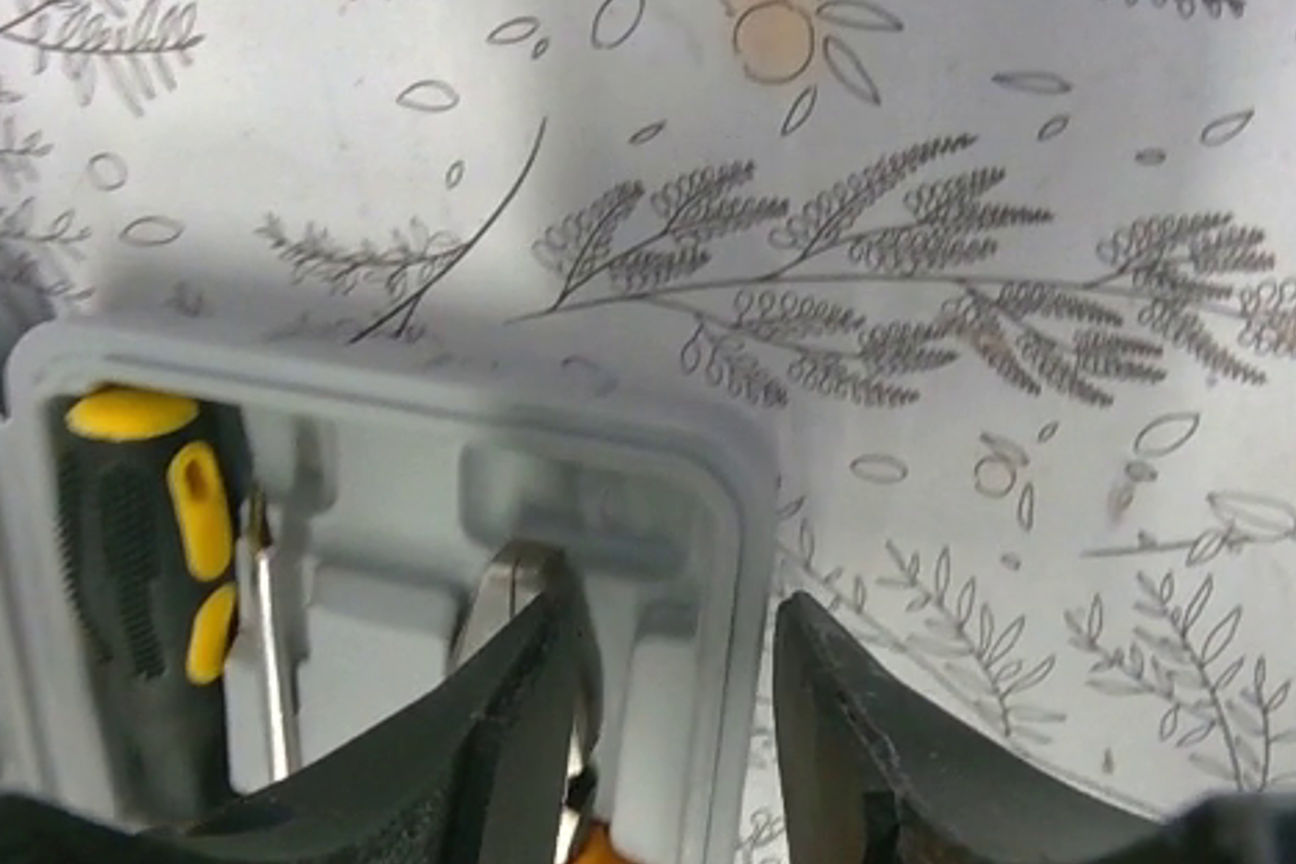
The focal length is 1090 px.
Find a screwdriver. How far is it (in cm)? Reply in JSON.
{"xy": [148, 458], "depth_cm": 16.3}
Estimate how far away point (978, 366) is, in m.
0.150
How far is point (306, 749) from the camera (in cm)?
18.4
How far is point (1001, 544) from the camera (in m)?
0.160
